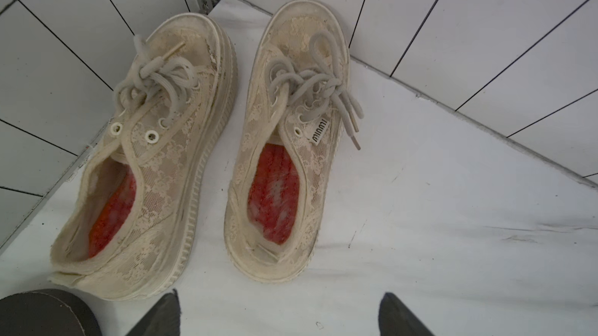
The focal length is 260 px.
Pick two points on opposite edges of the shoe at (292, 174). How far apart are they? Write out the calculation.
Physical size ≈ 23.5 cm
Edges: (271, 282), (325, 7)
Size in the image = sqrt((325 - 271)^2 + (282 - 7)^2) = 280 px
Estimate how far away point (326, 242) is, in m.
0.224
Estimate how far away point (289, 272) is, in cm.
17.9
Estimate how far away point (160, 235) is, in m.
0.182
